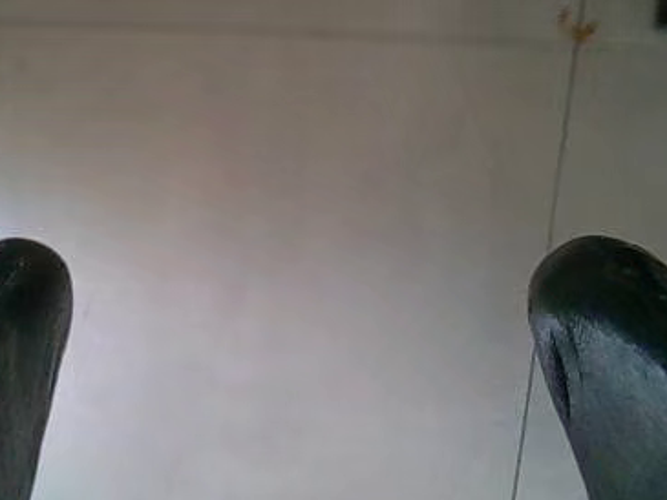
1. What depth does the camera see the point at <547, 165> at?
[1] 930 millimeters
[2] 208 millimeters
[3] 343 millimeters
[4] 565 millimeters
[4] 565 millimeters
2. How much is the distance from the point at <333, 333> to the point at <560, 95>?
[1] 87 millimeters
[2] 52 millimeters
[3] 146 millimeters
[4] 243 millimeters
[4] 243 millimeters
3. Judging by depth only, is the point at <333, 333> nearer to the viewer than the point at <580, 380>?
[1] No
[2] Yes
[1] No
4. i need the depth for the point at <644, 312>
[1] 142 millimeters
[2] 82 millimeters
[2] 82 millimeters
